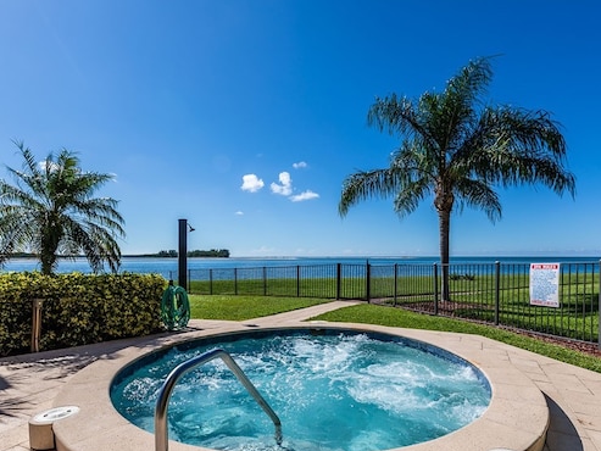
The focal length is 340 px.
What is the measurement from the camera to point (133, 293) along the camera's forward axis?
642 centimetres

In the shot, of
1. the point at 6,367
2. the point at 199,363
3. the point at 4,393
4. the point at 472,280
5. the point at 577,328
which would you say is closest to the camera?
the point at 199,363

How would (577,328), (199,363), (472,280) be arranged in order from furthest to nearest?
(472,280), (577,328), (199,363)

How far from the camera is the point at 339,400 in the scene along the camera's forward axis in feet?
14.9

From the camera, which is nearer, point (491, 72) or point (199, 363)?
point (199, 363)

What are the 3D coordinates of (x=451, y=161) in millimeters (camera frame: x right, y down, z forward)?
(4700, -1970, 10646)

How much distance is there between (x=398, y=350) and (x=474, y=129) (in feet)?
25.5

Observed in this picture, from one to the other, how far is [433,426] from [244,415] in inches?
86.8

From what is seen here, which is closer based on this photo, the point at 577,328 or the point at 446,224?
the point at 577,328

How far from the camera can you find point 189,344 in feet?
19.2

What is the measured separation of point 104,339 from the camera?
6047 millimetres

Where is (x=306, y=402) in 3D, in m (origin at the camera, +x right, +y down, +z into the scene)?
(0.08, 2.41, 4.46)

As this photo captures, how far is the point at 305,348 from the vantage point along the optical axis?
6.48 meters

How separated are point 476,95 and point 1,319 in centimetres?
1258

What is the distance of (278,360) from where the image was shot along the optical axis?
606 cm

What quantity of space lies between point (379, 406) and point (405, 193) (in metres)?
8.54

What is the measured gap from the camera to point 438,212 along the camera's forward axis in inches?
435

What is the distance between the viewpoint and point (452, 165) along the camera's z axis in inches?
408

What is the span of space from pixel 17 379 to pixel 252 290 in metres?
11.7

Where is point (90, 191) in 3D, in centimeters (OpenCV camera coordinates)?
(-584, -92, 926)

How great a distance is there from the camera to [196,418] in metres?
3.94

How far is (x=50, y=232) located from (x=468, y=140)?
12.2 meters

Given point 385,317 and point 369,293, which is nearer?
point 385,317
